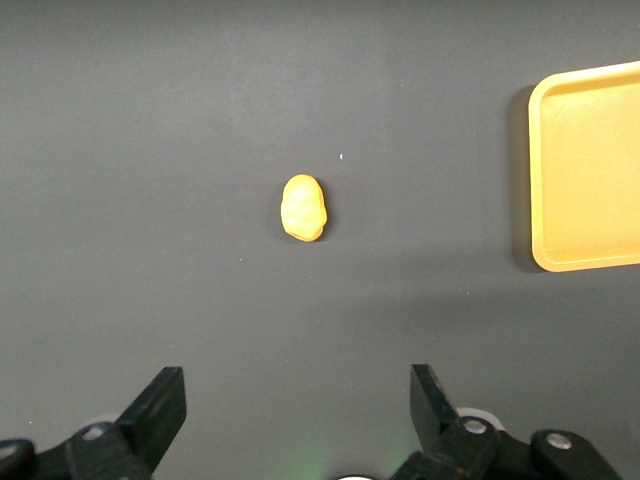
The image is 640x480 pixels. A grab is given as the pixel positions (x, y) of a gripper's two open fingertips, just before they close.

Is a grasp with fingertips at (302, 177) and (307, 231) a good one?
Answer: No

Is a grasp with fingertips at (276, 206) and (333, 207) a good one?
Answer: Yes

